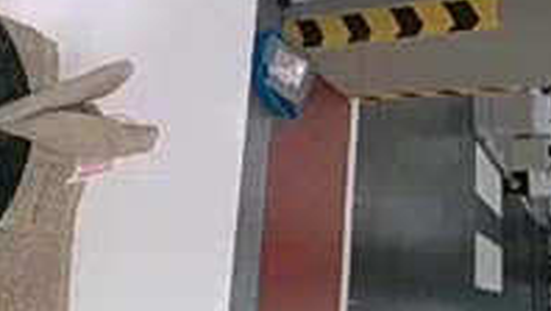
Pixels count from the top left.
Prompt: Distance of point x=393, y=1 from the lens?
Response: 7.1 ft

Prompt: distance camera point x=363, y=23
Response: 7.3 ft

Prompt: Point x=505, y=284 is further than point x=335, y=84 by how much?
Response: 16.4 ft

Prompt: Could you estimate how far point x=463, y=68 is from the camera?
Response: 8.1 ft

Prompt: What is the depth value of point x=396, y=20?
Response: 7.2 ft

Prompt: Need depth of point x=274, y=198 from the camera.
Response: 7.9 ft

